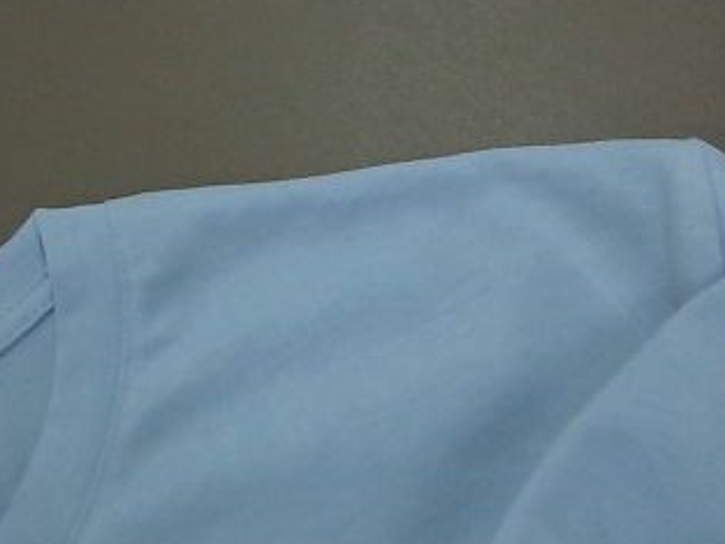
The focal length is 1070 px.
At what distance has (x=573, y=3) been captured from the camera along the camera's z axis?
0.29 m

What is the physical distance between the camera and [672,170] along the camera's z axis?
0.26m

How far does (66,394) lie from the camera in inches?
10.08

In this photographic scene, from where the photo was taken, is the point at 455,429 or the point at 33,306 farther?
the point at 33,306

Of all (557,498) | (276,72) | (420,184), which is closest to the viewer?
(557,498)

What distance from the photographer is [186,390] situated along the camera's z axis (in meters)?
0.25

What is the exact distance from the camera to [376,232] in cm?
26.5

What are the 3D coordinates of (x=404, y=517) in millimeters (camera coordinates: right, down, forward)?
(9, 51, 232)

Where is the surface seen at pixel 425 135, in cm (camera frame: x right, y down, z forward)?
(1.6, -3.6, 27.8)

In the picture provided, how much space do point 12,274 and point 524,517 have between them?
14.1 centimetres

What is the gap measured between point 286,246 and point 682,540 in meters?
0.11

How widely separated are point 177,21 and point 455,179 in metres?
0.10

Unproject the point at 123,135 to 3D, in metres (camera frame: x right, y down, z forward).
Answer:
(-0.066, -0.037, 0.291)

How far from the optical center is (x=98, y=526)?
0.789 ft

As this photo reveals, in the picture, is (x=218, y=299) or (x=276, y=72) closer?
(x=218, y=299)

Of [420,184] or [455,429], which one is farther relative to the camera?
[420,184]

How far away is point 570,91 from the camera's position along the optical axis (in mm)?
278

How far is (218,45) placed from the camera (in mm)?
302

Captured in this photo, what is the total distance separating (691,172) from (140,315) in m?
0.14

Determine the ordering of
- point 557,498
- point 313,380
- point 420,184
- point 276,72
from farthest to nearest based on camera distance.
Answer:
point 276,72, point 420,184, point 313,380, point 557,498

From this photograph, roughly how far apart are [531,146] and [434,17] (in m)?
0.05

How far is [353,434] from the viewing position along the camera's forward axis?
0.24 m

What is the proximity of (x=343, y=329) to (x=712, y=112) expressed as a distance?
0.11 meters
